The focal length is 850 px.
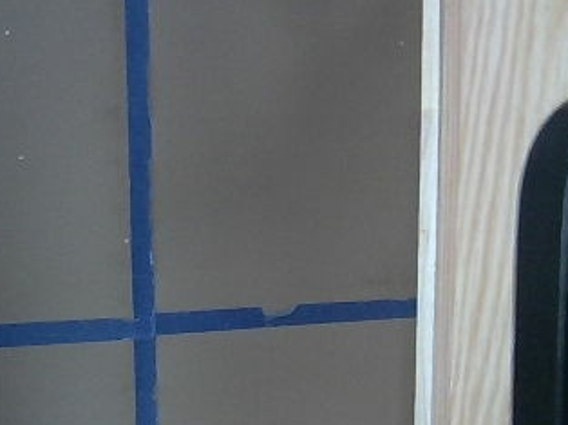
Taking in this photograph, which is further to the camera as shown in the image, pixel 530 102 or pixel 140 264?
pixel 140 264

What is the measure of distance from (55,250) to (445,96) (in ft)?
0.593

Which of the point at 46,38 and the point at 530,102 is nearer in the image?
the point at 530,102

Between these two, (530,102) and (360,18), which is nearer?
(530,102)

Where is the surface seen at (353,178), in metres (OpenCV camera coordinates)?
(0.031, -0.015, 0.387)

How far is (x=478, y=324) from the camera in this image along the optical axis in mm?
211

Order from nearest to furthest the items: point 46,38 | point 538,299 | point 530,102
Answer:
point 538,299 < point 530,102 < point 46,38

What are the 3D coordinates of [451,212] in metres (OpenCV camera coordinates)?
(0.074, 0.000, 0.378)

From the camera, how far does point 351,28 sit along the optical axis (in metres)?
0.380

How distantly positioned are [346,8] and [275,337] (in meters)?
0.148

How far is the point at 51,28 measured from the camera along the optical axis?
339 millimetres

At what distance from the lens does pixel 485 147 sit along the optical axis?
209mm

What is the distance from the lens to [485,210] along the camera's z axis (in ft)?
0.686

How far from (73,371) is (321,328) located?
114mm

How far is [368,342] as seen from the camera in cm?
39.8

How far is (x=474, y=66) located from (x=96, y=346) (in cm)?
21.2

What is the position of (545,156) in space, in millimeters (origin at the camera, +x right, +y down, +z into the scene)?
(41, -9, 137)

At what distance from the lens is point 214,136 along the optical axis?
1.196 feet

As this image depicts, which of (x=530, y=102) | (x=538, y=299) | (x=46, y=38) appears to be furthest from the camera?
(x=46, y=38)

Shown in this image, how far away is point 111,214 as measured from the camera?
0.353 m

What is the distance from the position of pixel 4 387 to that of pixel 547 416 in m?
0.267

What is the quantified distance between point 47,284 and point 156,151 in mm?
72

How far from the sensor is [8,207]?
339 millimetres
